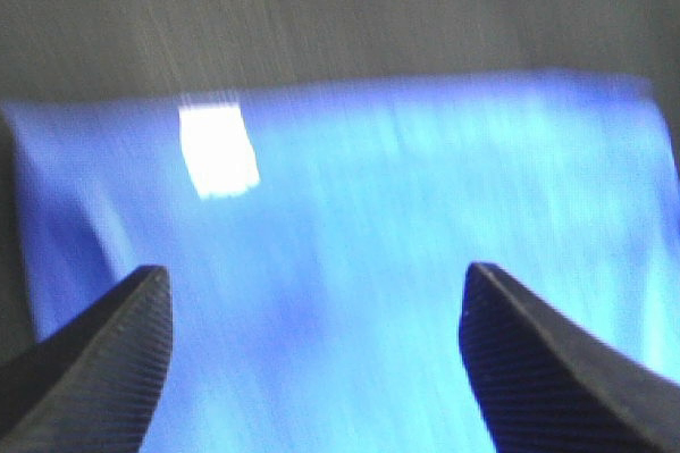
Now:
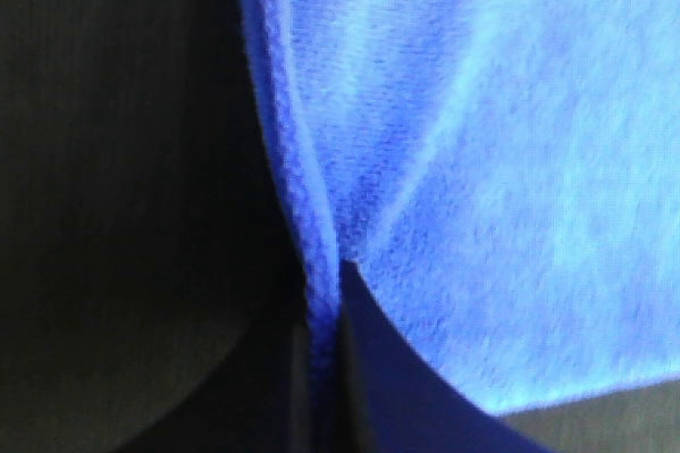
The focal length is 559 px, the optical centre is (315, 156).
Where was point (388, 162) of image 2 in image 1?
out of view
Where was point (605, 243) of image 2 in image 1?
out of view
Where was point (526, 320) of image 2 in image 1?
out of view
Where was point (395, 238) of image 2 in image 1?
out of view
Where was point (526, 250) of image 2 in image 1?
out of view
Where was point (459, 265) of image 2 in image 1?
out of view
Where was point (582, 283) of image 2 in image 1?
out of view
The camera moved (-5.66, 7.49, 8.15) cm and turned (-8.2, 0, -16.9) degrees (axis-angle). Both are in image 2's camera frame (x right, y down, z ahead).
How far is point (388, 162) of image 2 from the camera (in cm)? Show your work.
In image 1: out of view, so can't triangulate
Depth by eye: about 11.6 cm
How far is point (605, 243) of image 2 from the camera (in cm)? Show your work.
In image 1: out of view, so can't triangulate
Depth by eye: about 14.2 cm
